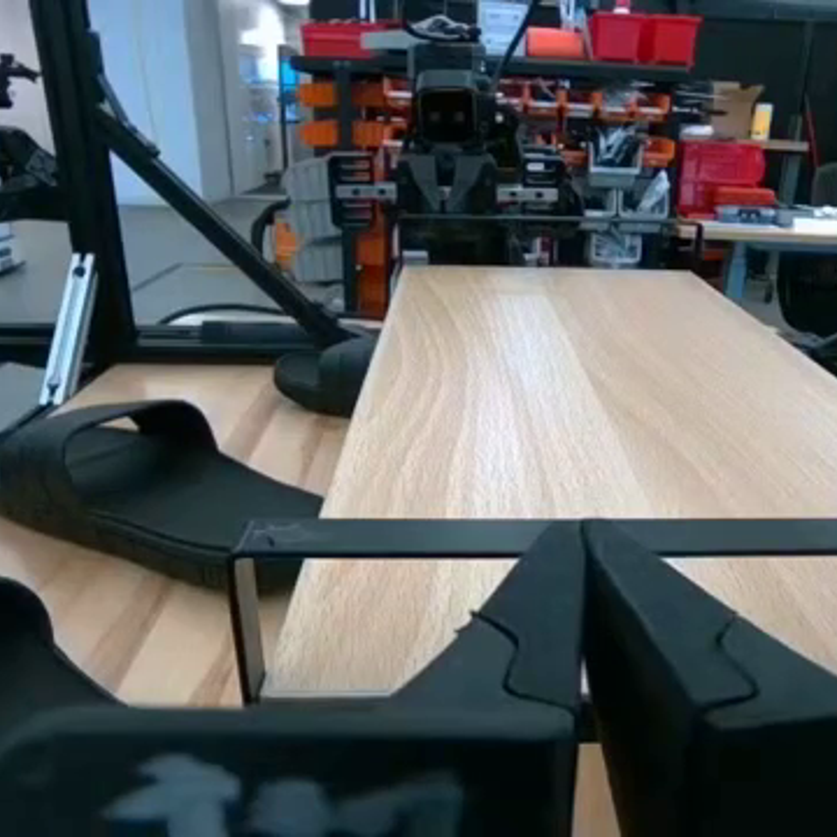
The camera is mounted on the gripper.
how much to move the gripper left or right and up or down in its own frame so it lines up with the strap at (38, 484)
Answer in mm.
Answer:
280 millimeters left, 130 millimeters down
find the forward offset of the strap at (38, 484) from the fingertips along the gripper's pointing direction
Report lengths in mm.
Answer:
approx. 291 millimeters
